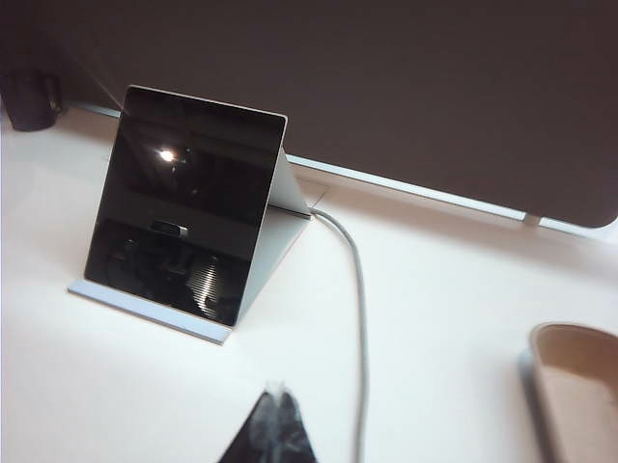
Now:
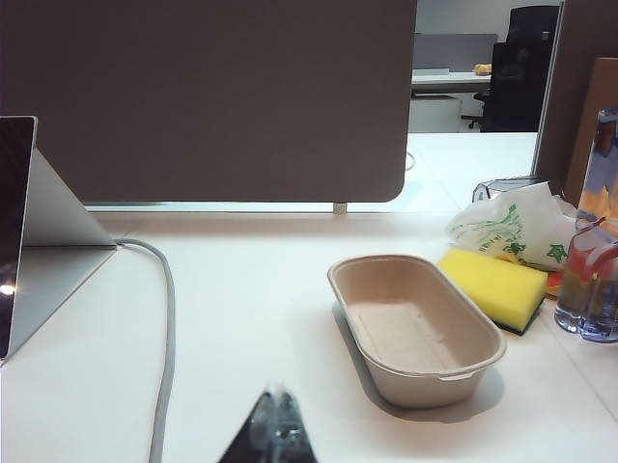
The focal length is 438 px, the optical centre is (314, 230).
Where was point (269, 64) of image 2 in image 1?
[510, 62]
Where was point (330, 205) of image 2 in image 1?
[522, 214]
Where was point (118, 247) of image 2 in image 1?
[311, 217]
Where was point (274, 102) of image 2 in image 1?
[500, 102]
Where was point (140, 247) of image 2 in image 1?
[331, 224]
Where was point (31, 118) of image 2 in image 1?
[282, 117]
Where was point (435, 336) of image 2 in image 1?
out of view
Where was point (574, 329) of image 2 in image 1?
out of view
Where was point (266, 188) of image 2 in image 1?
[459, 183]
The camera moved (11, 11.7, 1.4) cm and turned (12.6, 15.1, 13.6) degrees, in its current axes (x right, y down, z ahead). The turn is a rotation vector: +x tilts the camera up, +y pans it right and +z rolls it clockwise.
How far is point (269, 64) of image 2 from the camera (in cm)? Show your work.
In image 1: (510, 62)
Lens distortion: small
Without the rotation = (510, 62) rotated by (-12.6, -15.1, -13.6) degrees = (349, 149)
Disparity in y = 149 - 64 = 85 px
Pixels from centre = 149 - 230 = -81 px
Depth = (focal length · move down - pixels from centre · move ahead) / disparity = (438 · 11.7 - (-81) · 1.4) / 85 = (5124.6 - (-113.4)) / 85 = 5238 / 85 = 61.6 cm
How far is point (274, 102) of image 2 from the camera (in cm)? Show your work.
In image 1: (500, 102)
Lens distortion: small
Without the rotation = (500, 102) rotated by (-12.6, -15.1, -13.6) degrees = (350, 183)
Disparity in y = 183 - 102 = 81 px
Pixels from centre = 183 - 230 = -47 px
Depth = (focal length · move down - pixels from centre · move ahead) / disparity = (438 · 11.7 - (-47) · 1.4) / 81 = (5124.6 - (-65.8)) / 81 = 5190.4 / 81 = 64.1 cm
